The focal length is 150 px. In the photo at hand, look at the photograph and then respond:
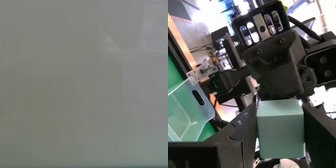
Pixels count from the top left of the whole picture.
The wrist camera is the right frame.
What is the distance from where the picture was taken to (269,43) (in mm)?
149

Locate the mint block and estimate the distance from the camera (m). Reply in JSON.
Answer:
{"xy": [279, 128], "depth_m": 0.089}

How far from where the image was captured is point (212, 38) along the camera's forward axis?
151.72 inches

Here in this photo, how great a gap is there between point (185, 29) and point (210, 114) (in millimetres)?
2780

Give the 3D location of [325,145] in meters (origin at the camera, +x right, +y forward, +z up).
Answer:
(0.032, 0.064, -0.027)

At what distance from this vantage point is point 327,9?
10.670 feet

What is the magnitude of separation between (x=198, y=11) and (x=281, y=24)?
14.570ft

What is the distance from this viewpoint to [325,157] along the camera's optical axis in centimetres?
6.4

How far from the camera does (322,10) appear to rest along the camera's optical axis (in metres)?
3.419

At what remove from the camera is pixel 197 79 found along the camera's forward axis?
58.2 centimetres

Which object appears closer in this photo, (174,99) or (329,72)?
(329,72)

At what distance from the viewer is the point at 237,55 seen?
976 millimetres

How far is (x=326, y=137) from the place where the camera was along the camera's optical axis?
0.063m

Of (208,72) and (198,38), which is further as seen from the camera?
(198,38)

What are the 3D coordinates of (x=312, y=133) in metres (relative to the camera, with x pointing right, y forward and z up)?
(0.032, 0.077, -0.026)

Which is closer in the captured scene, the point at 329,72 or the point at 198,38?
the point at 329,72

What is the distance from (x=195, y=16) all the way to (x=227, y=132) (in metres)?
4.094
